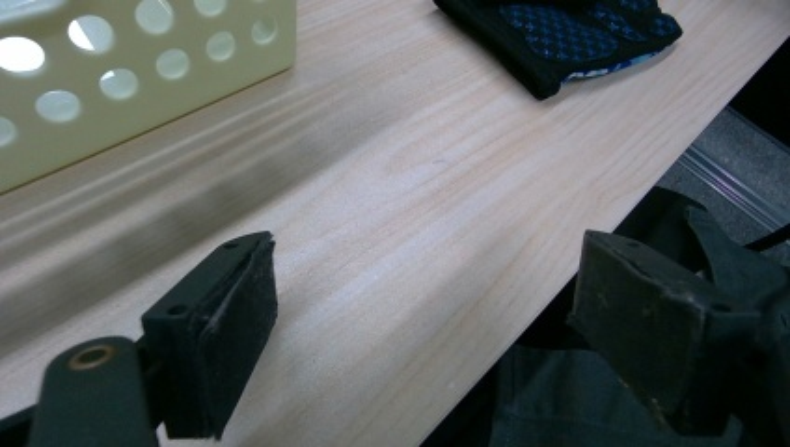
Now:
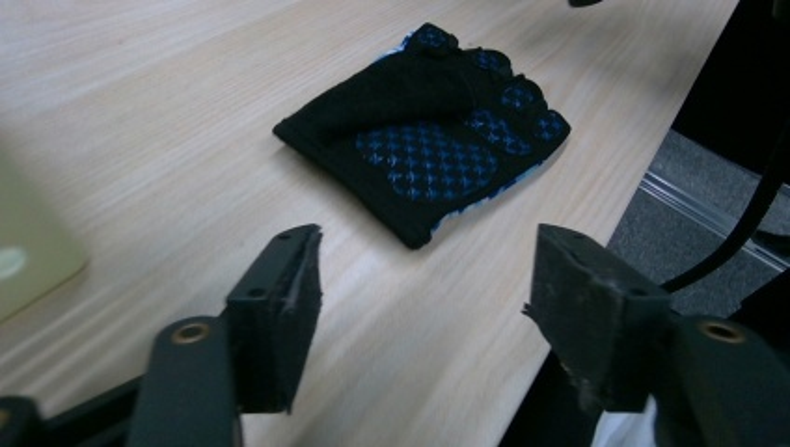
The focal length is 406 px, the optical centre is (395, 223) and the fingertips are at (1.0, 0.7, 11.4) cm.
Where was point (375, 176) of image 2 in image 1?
[516, 35]
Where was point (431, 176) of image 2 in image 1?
[562, 43]
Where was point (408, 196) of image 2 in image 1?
[543, 55]
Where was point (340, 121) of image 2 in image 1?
out of view
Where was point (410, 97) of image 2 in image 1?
out of view
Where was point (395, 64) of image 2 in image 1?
out of view
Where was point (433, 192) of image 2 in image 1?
[563, 54]
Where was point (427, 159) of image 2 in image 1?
[558, 31]
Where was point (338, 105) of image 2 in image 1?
out of view
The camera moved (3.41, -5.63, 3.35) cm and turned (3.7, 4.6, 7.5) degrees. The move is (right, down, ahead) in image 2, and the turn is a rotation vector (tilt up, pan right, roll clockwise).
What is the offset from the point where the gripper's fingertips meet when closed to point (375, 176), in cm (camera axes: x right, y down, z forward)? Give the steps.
Match in image 1: (516, 35)
Lens distortion: small
Corrected for the turn = (516, 35) rotated by (-3.7, -4.6, -7.5) degrees = (456, 58)
Disparity in y = 58 − 176 = -118 px
Pixels from centre = 58 − 223 = -165 px
Depth = (focal length × move down − pixels from centre × move ahead) ÷ disparity = (406 × (-5.63) − (-165) × 3.35) ÷ (-118) = (-2285.78 − (-552.75)) ÷ (-118) = -1733.03 ÷ (-118) = 14.7 cm
Right of the camera = (x − centre x) × depth ÷ focal length = (375 − 395) × 14.7 ÷ 406 = -0.7 cm
Down from the camera = (y − centre y) × depth ÷ focal length = (176 − 223) × 14.7 ÷ 406 = -1.7 cm
From the fingertips = (right, down, depth) − fingertips = (-0.7, -1.7, 14.7) − (1.0, 0.7, 11.4) = (-1.7, -2.4, 3.3) cm
Is that point where the fingertips would close? no
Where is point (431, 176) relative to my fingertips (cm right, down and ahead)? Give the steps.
Match in image 1: (562, 43)
Lens distortion: small
Corrected for the turn = (562, 43) rotated by (-3.7, -4.6, -7.5) degrees = (500, 61)
Disparity in y = 61 − 176 = -115 px
Pixels from centre = 61 − 223 = -162 px
Depth = (focal length × move down − pixels from centre × move ahead) ÷ disparity = (406 × (-5.63) − (-162) × 3.35) ÷ (-115) = (-2285.78 − (-542.7)) ÷ (-115) = -1743.08 ÷ (-115) = 15.2 cm
Right of the camera = (x − centre x) × depth ÷ focal length = (431 − 395) × 15.2 ÷ 406 = 1.3 cm
Down from the camera = (y − centre y) × depth ÷ focal length = (176 − 223) × 15.2 ÷ 406 = -1.8 cm
From the fingertips = (right, down, depth) − fingertips = (1.3, -1.8, 15.2) − (1.0, 0.7, 11.4) = (0.3, -2.5, 3.8) cm
Is that point where the fingertips would close? no
